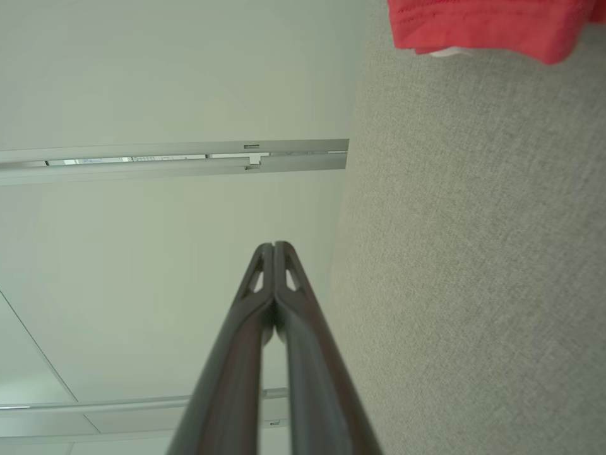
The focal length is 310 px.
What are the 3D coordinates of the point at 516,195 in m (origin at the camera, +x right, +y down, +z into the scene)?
(0.103, -0.016, 0.162)

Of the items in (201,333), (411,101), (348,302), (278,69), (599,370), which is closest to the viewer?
(599,370)

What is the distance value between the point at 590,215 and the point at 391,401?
0.248 meters

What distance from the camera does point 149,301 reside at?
0.819m

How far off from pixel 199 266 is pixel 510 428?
73.0 centimetres

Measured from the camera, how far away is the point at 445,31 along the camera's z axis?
0.469 ft

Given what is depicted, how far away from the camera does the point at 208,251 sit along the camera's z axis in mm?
772

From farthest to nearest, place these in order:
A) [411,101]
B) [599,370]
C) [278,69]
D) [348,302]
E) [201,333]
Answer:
[201,333] → [278,69] → [348,302] → [411,101] → [599,370]

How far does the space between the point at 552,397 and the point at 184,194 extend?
26.88 inches

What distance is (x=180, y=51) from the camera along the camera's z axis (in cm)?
54.2

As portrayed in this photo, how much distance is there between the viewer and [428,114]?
229 mm

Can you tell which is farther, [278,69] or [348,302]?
[278,69]

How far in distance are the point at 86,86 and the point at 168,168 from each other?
216 mm

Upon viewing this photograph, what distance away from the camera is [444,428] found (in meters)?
0.220

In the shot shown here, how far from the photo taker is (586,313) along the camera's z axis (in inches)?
5.21

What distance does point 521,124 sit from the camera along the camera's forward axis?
0.516 feet

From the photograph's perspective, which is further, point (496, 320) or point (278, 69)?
point (278, 69)

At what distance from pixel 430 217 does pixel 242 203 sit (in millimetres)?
551

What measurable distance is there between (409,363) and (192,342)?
32.36 inches

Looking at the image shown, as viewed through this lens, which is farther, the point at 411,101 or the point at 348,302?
the point at 348,302

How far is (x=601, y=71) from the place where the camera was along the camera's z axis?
0.399ft

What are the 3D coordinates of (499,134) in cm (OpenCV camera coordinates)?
(10.0, -4.7, 17.0)

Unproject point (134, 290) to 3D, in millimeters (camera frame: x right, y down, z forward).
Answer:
(-459, 172, 794)
